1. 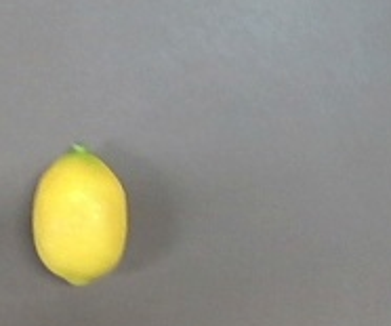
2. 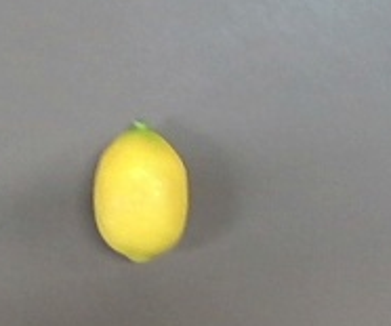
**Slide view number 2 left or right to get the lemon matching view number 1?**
left

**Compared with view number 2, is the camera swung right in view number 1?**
yes

